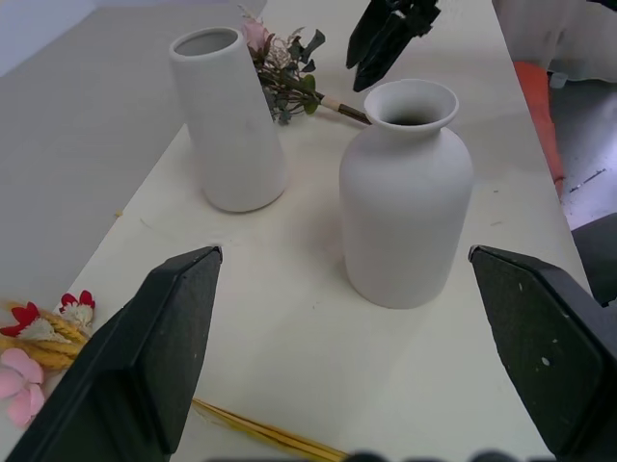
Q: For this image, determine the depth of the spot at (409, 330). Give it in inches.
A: 9.8 in.
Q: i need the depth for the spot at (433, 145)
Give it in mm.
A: 185 mm.
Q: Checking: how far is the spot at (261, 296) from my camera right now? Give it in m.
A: 0.279 m.
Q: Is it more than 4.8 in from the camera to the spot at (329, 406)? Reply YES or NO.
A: YES.
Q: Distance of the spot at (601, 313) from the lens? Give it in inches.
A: 2.6 in.
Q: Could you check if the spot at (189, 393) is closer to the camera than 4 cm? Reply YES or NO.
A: NO.
